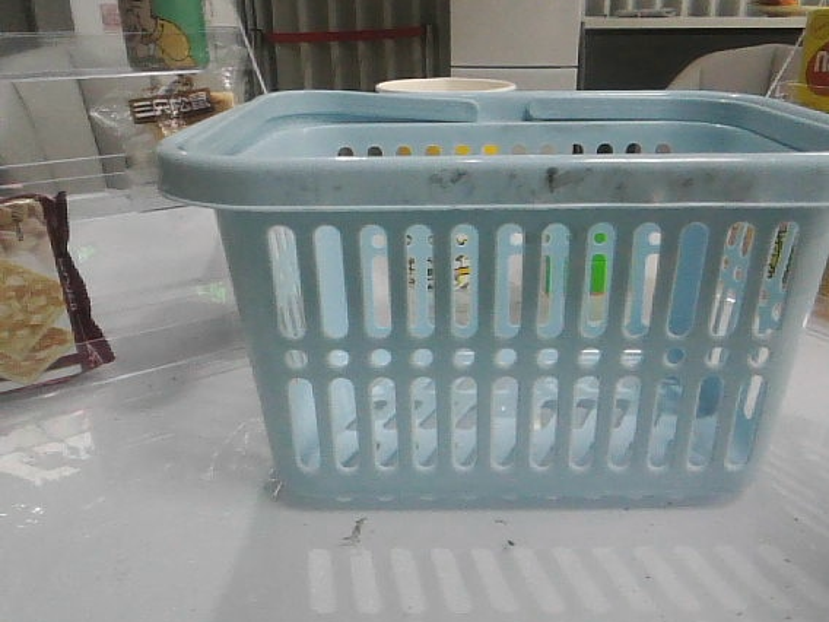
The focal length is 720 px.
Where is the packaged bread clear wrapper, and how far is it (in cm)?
(132, 114), 54.9 cm
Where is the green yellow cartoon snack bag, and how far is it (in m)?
(164, 29), 0.586 m
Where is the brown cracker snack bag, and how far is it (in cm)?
(50, 335), 47.4 cm
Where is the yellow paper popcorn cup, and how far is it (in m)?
(429, 83), 0.680 m
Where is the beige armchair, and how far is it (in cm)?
(765, 69), 162.9 cm
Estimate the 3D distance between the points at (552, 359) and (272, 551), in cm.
16.2
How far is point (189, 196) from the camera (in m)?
0.280
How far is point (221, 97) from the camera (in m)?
0.570
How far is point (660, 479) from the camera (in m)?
0.358
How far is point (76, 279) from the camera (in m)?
0.492
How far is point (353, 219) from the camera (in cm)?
29.5
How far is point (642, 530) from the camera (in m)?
0.356
